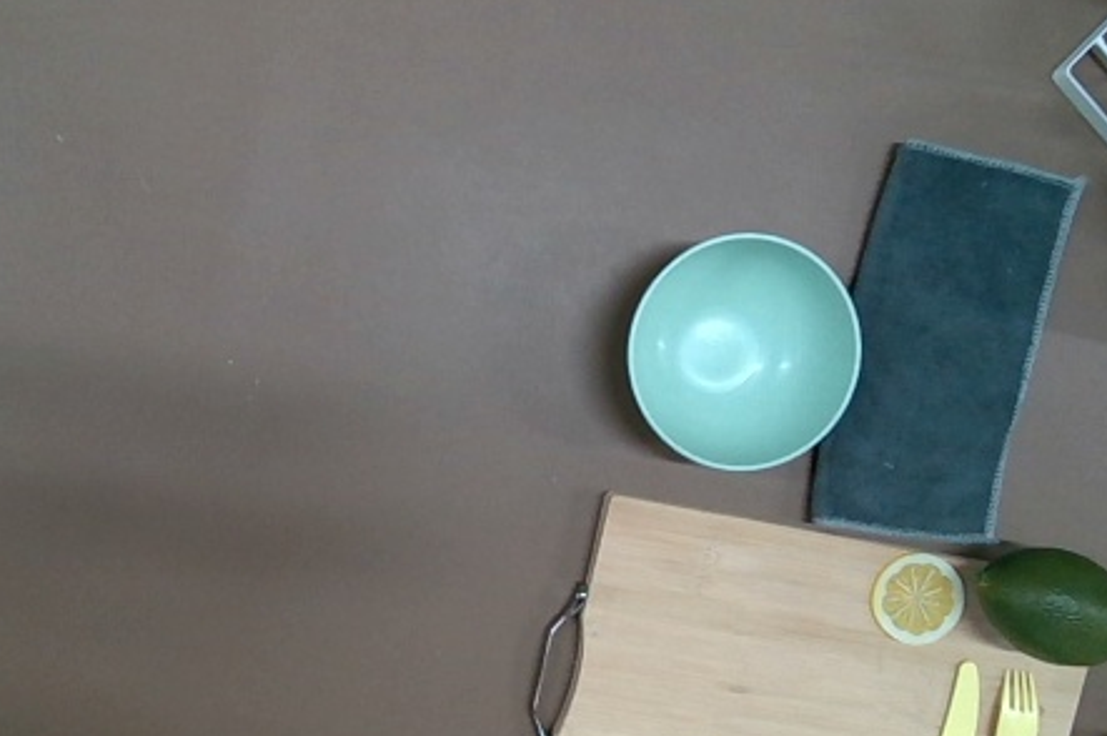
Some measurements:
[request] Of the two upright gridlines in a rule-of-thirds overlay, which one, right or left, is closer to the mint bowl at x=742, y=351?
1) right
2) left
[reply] 1
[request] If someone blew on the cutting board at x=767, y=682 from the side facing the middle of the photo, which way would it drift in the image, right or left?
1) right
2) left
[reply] 1
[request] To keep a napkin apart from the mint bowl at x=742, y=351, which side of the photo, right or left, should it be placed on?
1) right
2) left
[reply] 2
